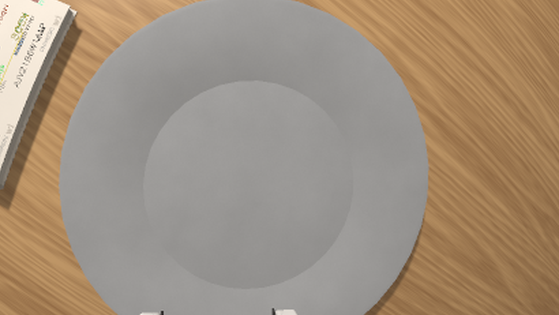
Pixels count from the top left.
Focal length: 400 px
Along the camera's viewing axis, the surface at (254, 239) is 23.8 centimetres out.
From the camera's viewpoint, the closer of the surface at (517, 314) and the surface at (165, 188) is the surface at (165, 188).
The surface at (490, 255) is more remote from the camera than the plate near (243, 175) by 5.3 centimetres.
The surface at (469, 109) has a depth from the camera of 26.5 centimetres.
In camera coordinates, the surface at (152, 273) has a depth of 22.2 centimetres.
